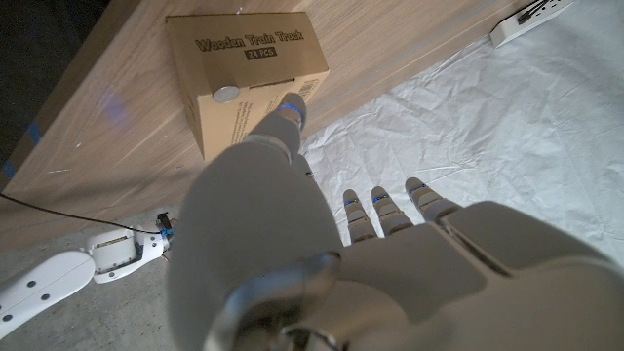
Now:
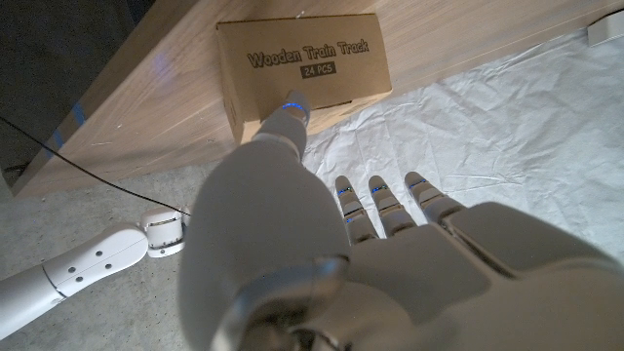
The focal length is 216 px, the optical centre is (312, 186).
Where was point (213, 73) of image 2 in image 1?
[169, 76]
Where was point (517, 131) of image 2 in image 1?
[459, 122]
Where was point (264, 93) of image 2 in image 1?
[213, 71]
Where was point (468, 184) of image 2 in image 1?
[431, 177]
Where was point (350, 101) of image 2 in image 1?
[293, 79]
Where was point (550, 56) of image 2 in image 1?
[469, 58]
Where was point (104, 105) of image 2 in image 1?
[61, 116]
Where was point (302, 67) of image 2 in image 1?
[246, 51]
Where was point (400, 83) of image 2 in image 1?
[351, 93]
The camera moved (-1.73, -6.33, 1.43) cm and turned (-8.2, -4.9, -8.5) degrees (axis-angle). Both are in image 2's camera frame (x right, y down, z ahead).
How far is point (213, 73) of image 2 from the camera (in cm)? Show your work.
Match in image 1: (169, 76)
Lens distortion: small, but non-square pixels can throw off triangulation
Estimated depth ≈ 22.1 cm
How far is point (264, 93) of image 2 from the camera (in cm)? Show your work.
Match in image 1: (213, 71)
Lens distortion: small, but non-square pixels can throw off triangulation
Estimated depth ≈ 16.3 cm
